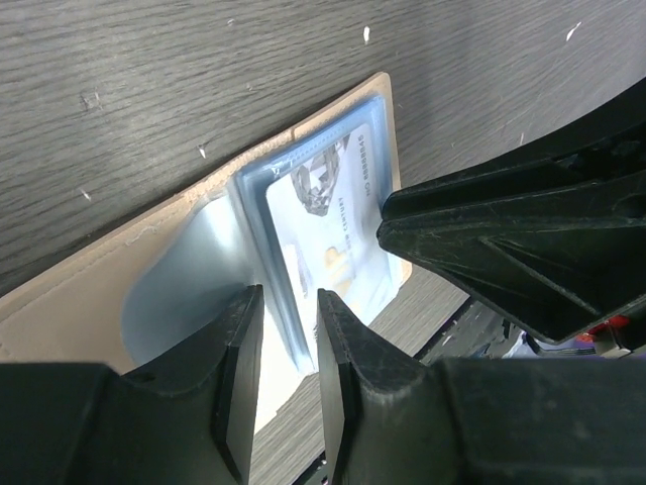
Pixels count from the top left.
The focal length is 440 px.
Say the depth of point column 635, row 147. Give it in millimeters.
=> Approx. 150 mm
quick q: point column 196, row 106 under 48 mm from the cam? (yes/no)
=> No
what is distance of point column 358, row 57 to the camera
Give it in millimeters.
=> Approx. 162 mm
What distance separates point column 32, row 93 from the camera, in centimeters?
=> Approx. 9.0 cm
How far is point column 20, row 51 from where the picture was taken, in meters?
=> Approx. 0.086 m
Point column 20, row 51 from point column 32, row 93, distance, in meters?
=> Approx. 0.008 m
